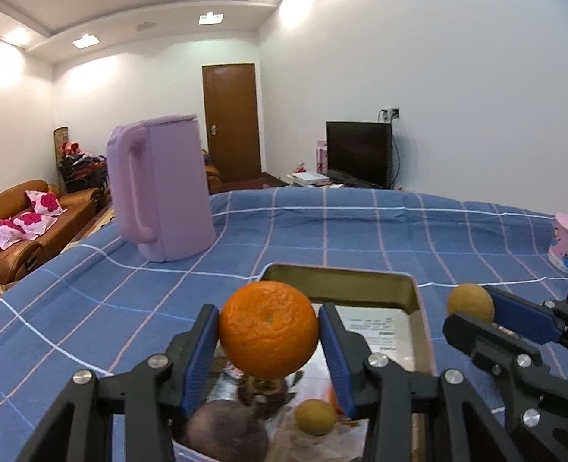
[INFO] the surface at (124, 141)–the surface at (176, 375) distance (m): 0.29
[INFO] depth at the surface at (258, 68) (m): 3.86
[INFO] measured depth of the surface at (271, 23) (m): 2.97
